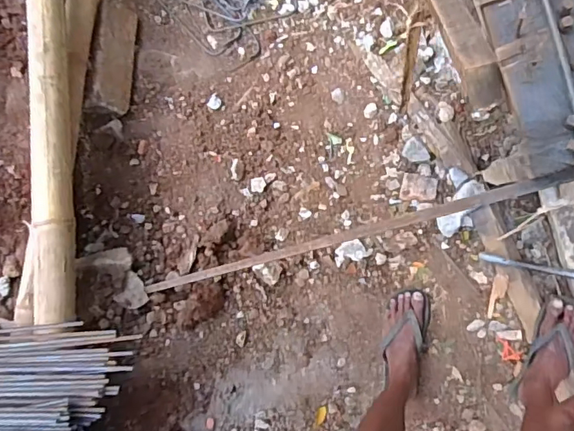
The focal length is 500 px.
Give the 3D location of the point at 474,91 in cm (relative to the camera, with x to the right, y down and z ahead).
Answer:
(21.0, -13.9, 53.0)

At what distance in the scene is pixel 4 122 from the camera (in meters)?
1.201

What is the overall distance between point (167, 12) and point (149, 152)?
0.377 metres

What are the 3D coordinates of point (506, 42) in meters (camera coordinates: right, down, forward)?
(0.228, -0.180, 0.485)

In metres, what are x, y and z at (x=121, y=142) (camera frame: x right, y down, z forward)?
(-0.387, -0.176, 1.222)

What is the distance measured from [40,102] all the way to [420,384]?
3.431ft

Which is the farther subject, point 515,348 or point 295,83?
point 295,83

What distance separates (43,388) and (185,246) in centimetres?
37.9

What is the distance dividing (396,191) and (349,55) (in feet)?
1.210

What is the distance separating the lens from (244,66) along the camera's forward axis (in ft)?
4.215

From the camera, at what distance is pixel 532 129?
1.583 ft

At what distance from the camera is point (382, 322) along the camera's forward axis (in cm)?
126.4

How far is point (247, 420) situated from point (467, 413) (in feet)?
1.724

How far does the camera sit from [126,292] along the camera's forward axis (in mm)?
1174

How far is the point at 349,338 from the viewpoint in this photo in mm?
1258

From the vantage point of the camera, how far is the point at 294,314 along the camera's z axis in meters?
1.254

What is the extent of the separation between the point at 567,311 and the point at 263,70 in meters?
0.927

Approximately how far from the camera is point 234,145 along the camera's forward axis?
49.32 inches

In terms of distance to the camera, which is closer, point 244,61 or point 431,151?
point 431,151

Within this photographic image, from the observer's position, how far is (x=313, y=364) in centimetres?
125.4
